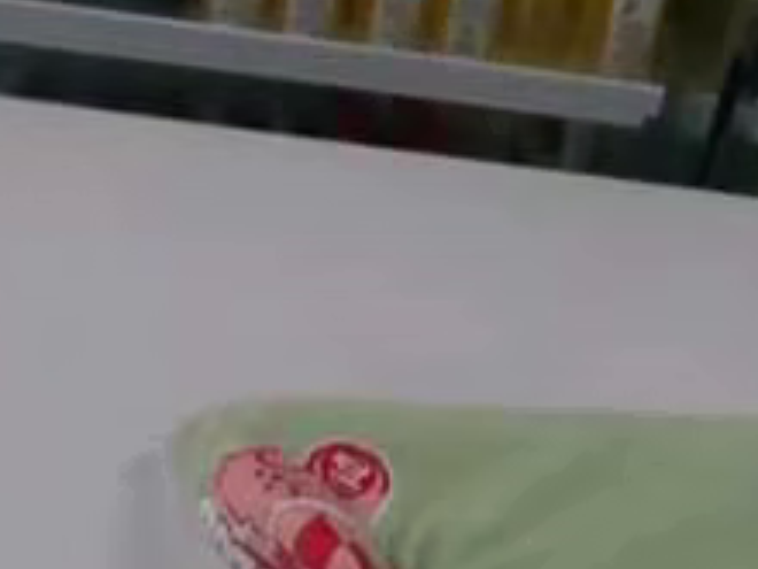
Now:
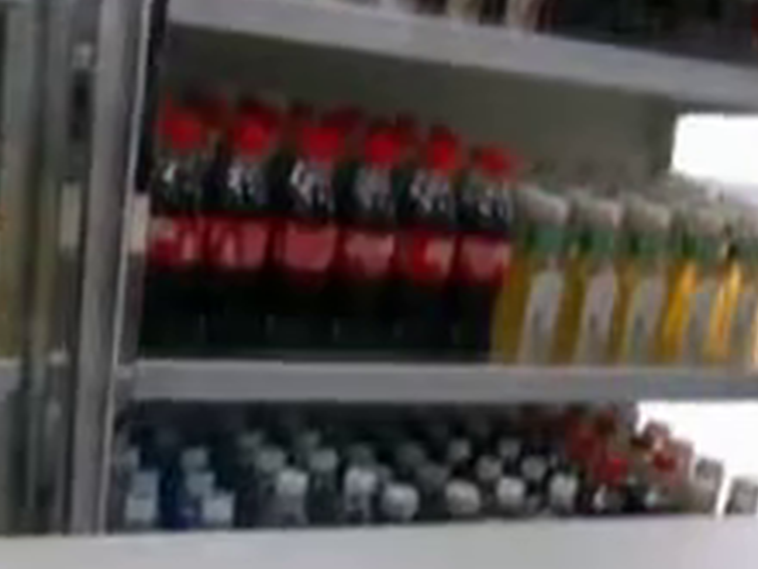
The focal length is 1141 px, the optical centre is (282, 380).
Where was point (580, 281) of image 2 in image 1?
out of view
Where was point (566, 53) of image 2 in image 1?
out of view
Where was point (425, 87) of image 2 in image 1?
out of view
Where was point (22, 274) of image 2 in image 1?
out of view
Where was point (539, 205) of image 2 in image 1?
out of view
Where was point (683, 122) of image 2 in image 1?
out of view
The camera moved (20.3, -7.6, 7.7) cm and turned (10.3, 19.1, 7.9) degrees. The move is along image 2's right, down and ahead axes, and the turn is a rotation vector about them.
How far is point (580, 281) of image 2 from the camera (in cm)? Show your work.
Match in image 1: out of view, so can't triangulate
Depth by eye ≈ 128.2 cm
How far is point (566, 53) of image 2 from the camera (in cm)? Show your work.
Match in image 1: out of view, so can't triangulate
Depth by eye ≈ 118.8 cm
